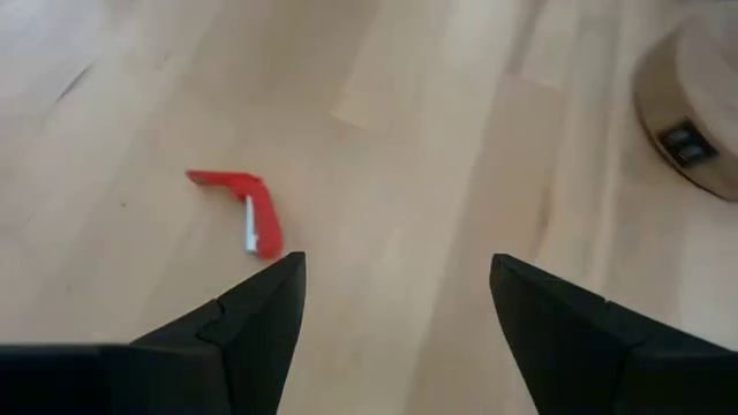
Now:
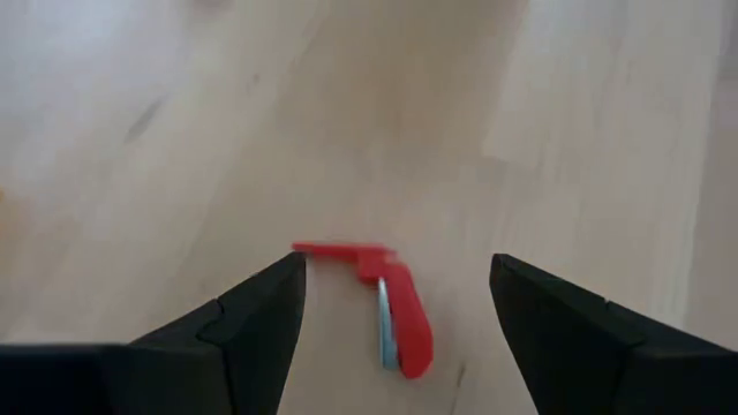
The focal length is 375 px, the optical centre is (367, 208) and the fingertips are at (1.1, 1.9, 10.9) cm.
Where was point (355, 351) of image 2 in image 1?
[230, 245]
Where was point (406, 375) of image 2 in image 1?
[262, 255]
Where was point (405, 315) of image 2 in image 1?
[264, 220]
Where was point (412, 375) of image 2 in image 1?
[266, 255]
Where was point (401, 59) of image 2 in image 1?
[280, 44]
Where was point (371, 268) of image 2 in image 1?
[240, 188]
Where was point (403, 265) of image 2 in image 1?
[263, 187]
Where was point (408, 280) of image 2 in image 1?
[267, 197]
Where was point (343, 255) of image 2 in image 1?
[220, 179]
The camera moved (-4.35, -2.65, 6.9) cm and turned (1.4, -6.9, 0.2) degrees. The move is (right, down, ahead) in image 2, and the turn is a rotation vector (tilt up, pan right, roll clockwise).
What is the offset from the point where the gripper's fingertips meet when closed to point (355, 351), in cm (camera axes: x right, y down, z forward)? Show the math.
Same point in image 1: (230, 245)
Lens distortion: small
With the camera's turn undone = (230, 245) rotated by (-1.4, 6.9, -0.2) degrees = (279, 253)
Parallax in y = 253 − 351 = -98 px
Pixels from centre = 253 − 208 = 45 px
Depth = (focal length × move down − pixels from centre × move ahead) ÷ parallax = (375 × (-2.65) − 45 × 6.9) ÷ (-98) = (-993.75 − 310.5) ÷ (-98) = -1304.25 ÷ (-98) = 13.3 cm
Right of the camera = (x − centre x) × depth ÷ focal length = (355 − 367) × 13.3 ÷ 375 = -0.4 cm
Down from the camera = (y − centre y) × depth ÷ focal length = (351 − 208) × 13.3 ÷ 375 = 5.1 cm
Offset = (right, down, depth) − fingertips = (-0.4, 5.1, 13.3) − (1.1, 1.9, 10.9) = (-1.5, 3.2, 2.4) cm
Between the fingers? no
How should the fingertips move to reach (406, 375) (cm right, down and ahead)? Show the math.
Same point in image 1: (262, 255)
Lens distortion: small
With the camera's turn undone = (262, 255) rotated by (-1.4, 6.9, -0.2) degrees = (309, 263)
Parallax in y = 263 − 375 = -112 px
Pixels from centre = 263 − 208 = 55 px
Depth = (focal length × move down − pixels from centre × move ahead) ÷ parallax = (375 × (-2.65) − 55 × 6.9) ÷ (-112) = (-993.75 − 379.5) ÷ (-112) = -1373.25 ÷ (-112) = 12.3 cm
Right of the camera = (x − centre x) × depth ÷ focal length = (406 − 367) × 12.3 ÷ 375 = 1.3 cm
Down from the camera = (y − centre y) × depth ÷ focal length = (375 − 208) × 12.3 ÷ 375 = 5.5 cm
Offset = (right, down, depth) − fingertips = (1.3, 5.5, 12.3) − (1.1, 1.9, 10.9) = (0.2, 3.6, 1.4) cm
Between the fingers? no
